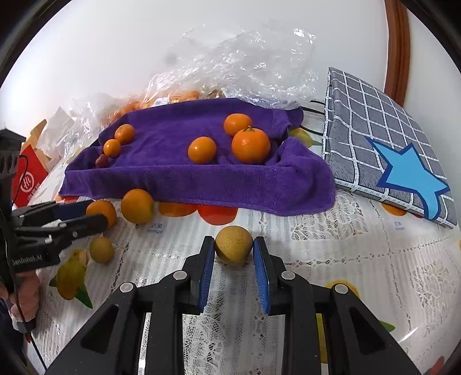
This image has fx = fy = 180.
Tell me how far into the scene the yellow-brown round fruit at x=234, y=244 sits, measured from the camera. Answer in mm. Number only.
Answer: 108
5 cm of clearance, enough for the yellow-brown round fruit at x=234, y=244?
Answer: Yes.
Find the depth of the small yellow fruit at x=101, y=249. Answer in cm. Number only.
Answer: 12
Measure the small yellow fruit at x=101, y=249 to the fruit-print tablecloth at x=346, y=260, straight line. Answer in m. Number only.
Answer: 0.21
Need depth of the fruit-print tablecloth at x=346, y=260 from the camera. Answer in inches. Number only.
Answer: 5
